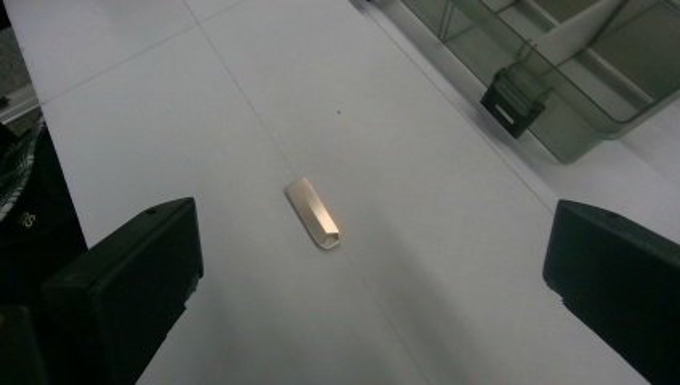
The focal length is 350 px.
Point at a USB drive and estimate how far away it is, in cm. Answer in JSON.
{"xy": [313, 212], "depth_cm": 17.2}
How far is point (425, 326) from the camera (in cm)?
15.1
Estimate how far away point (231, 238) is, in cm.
17.2
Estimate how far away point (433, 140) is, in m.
0.181
